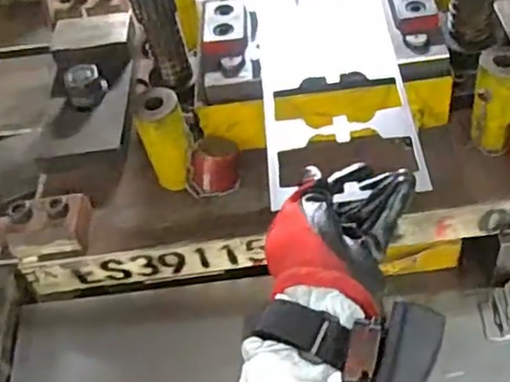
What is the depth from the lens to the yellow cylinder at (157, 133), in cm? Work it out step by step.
Edge pixels: (147, 89), (183, 190)
Physical span across the view ~ 9.5 cm
Span in the image = sqrt((183 - 147)**2 + (190 - 89)**2) = 107 px
Focal length ~ 650 px
Distance = focal length * physical span / span in the image = 650 * 9.5 / 107 = 57.7 cm
